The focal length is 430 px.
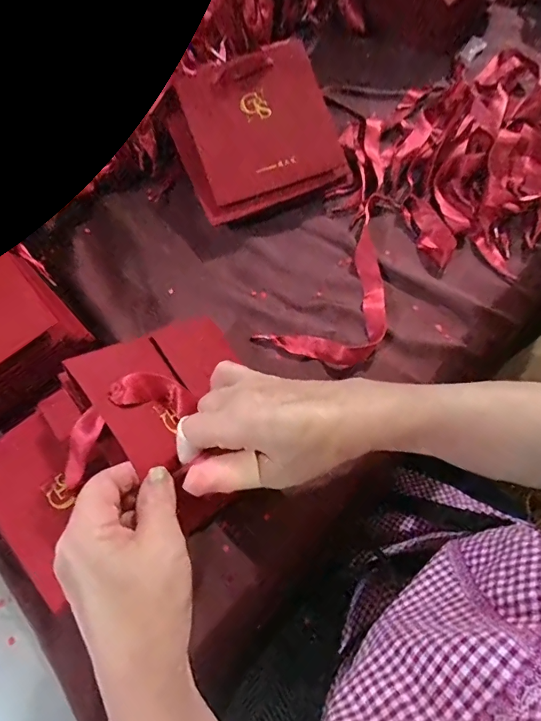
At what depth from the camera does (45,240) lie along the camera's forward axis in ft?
1.51

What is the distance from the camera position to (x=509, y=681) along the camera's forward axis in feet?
0.61

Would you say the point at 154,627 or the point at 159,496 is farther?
the point at 159,496

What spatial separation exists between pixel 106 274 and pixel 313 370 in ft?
0.78

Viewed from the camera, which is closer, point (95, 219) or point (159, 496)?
point (159, 496)

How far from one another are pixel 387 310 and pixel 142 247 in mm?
264

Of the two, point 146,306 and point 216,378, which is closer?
point 216,378

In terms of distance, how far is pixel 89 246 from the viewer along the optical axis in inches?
18.26

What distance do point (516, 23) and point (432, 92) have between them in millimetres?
173

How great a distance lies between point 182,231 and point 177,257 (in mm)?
36

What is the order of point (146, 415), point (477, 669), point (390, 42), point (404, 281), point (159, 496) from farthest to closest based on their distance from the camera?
1. point (390, 42)
2. point (404, 281)
3. point (146, 415)
4. point (159, 496)
5. point (477, 669)

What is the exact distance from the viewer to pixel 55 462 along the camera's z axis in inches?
13.30

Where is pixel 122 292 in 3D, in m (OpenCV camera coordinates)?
(-0.149, -0.069, 0.432)

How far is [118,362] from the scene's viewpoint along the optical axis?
0.30m

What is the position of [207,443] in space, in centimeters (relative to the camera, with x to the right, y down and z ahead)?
(-3.9, 5.1, 26.3)

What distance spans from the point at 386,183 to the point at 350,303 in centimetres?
16.3

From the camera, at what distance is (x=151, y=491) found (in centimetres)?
25.3

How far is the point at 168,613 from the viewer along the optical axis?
20.6 cm

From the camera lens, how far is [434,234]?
0.43 meters

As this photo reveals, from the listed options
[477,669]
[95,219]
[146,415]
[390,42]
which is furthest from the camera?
[390,42]

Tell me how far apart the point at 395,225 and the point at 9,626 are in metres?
0.49

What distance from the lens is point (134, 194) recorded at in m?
0.49

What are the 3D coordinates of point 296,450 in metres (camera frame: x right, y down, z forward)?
(0.016, 0.055, 0.259)
